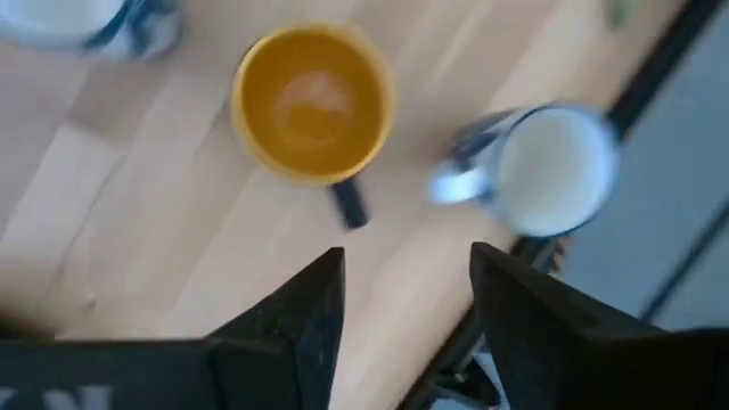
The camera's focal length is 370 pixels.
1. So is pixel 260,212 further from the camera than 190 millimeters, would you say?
yes
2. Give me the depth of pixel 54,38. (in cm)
about 17.6 centimeters
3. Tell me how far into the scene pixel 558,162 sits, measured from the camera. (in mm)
about 233 millimeters
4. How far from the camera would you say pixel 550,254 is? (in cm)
about 32.7 centimeters
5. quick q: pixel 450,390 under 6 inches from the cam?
no
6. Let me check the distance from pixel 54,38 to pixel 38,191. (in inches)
about 6.7 inches
